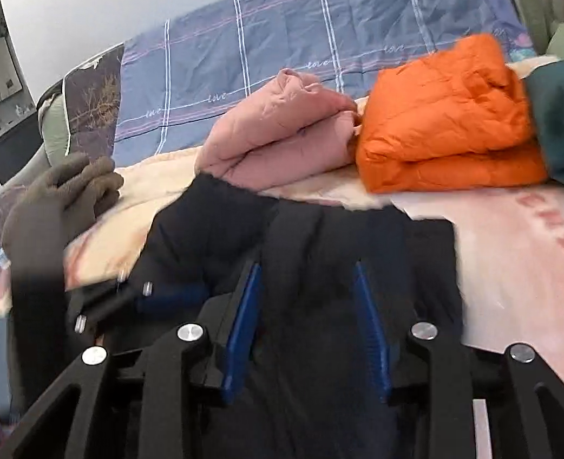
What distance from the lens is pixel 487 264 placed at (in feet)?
0.804

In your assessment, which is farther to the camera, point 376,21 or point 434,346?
point 376,21

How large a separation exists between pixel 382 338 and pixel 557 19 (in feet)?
5.389

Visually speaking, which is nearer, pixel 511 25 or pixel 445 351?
pixel 445 351

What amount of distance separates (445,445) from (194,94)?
1.306 metres

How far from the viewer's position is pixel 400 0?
0.909 metres

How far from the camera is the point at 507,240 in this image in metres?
0.252

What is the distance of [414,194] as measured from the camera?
0.347m

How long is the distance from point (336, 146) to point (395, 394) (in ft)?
1.248

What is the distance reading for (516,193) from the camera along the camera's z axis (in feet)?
0.946

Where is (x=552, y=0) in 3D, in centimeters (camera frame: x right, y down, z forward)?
(115.5, -94.0, 80.7)

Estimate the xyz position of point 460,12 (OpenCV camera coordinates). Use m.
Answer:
(0.624, -0.744, 0.862)

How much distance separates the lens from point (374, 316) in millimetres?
86

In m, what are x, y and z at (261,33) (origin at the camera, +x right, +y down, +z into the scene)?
(-0.085, -0.703, 1.059)

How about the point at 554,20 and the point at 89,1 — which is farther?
the point at 89,1

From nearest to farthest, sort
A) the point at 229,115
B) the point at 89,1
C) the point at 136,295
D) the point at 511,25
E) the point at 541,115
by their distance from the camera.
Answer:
1. the point at 136,295
2. the point at 541,115
3. the point at 229,115
4. the point at 511,25
5. the point at 89,1

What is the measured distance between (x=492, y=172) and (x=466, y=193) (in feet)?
0.124

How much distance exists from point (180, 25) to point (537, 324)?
142.2 centimetres

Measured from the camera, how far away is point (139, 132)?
4.018 feet

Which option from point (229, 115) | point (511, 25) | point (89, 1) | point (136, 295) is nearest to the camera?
point (136, 295)

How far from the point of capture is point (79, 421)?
0.051 m

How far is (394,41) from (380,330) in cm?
114.5

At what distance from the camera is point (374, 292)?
9.6 centimetres
